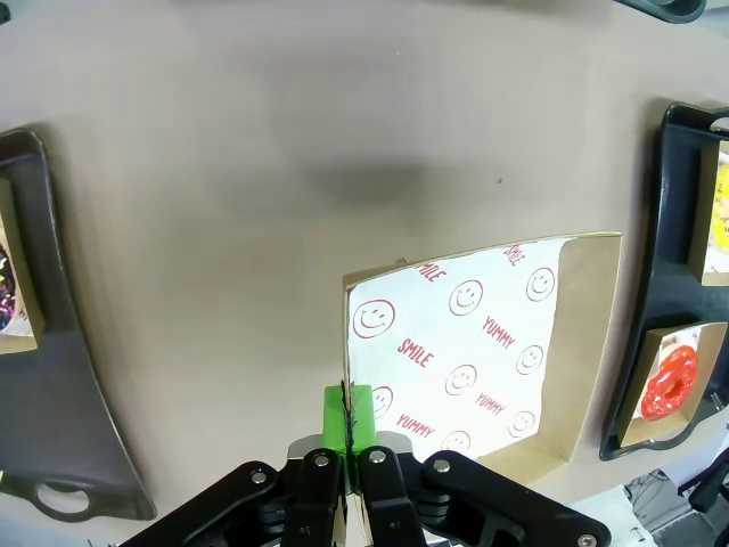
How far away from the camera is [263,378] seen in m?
0.327

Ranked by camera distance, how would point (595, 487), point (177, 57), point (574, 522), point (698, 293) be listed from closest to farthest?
point (574, 522)
point (177, 57)
point (698, 293)
point (595, 487)

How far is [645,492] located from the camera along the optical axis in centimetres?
180.2

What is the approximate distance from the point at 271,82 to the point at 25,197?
212 millimetres

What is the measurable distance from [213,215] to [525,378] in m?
0.228

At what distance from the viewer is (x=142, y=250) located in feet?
0.920

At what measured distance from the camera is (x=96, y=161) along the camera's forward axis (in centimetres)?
25.4

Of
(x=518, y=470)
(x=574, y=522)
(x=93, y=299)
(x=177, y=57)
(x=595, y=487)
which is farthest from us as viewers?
(x=595, y=487)

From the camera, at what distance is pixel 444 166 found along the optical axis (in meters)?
0.291

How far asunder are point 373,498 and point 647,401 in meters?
0.419

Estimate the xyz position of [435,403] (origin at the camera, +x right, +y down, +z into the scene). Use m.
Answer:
(0.034, 0.053, 0.172)

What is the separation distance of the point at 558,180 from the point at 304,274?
0.219 metres

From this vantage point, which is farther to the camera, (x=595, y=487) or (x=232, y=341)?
(x=595, y=487)

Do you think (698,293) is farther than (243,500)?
Yes

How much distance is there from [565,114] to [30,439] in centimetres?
59.6

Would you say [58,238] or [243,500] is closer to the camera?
[243,500]

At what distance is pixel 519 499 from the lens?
0.270 feet

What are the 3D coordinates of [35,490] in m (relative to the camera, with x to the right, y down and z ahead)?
(-0.383, 0.249, 0.338)

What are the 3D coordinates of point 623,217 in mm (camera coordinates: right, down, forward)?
(243, -59, 320)

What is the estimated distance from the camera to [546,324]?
0.185 m

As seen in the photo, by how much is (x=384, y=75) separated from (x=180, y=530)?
28.2 cm

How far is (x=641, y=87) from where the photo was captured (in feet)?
0.922

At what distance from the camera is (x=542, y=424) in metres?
0.206
